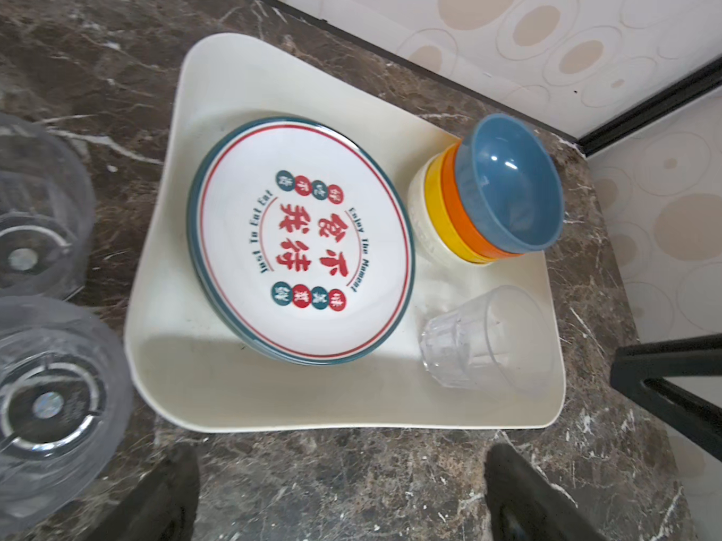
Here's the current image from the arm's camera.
**Question:** If this image were split down the middle into two tiles, which tile would lack the blue bowl at (x=507, y=178), right or left?
**Answer:** left

**Question:** If you faced the camera, which of your ears, left or right, would be farther from the blue bowl at (x=507, y=178)?
**Answer:** right

